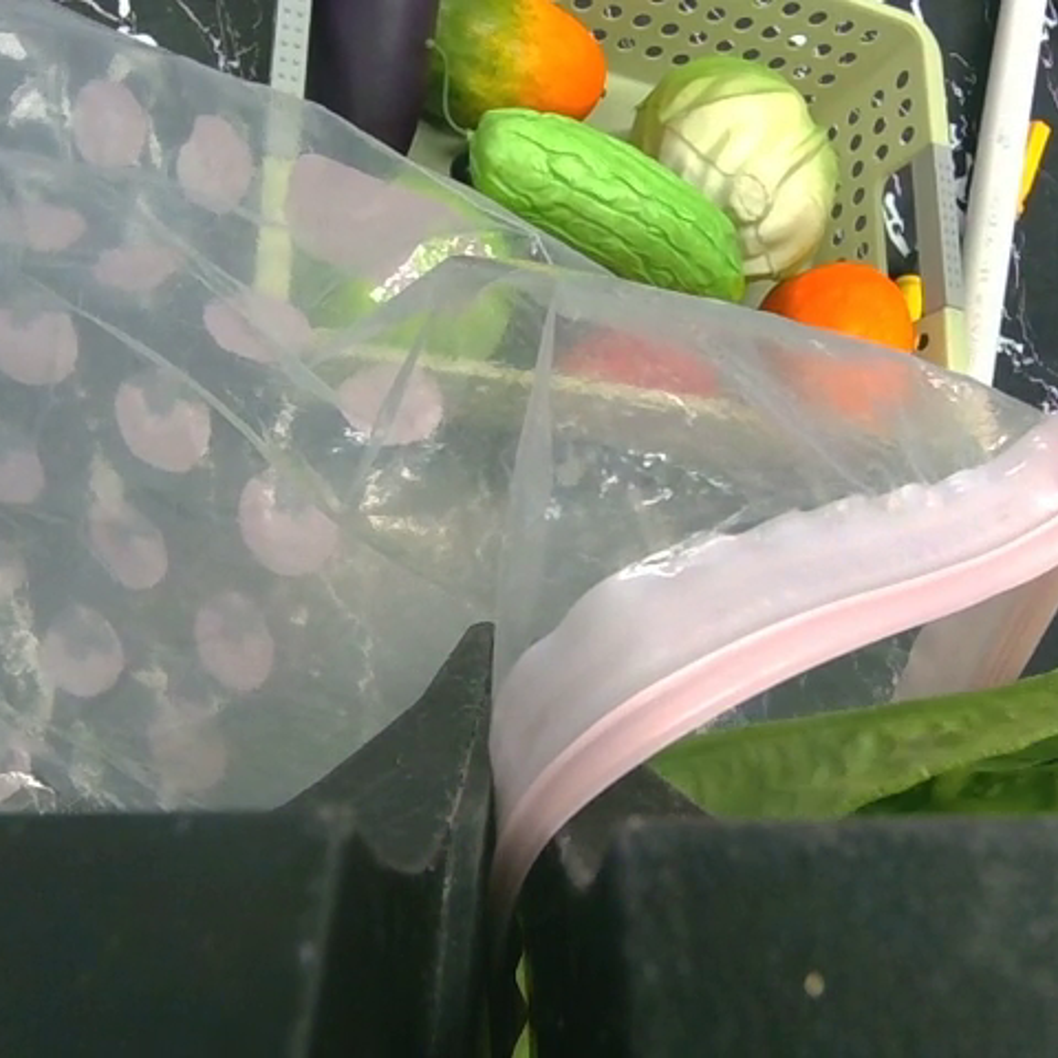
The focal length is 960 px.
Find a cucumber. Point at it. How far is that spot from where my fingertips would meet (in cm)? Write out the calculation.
Where the fingertips would meet: pixel (505, 652), depth ≈ 14.9 cm
Cucumber: pixel (554, 166), depth ≈ 33.8 cm
Forward = object depth - fingertip depth = 33.8 - 14.9 = 18.9 cm
Right of the fingertips ≈ 1.4 cm
Down from the fingertips ≈ -15.0 cm
Distance = sqrt(forward^2 + right^2 + down^2) = sqrt(18.9^2 + 1.4^2 + (-15.0)^2) = 24.2 cm
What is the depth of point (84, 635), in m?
0.32
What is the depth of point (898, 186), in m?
0.47
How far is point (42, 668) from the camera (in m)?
0.32
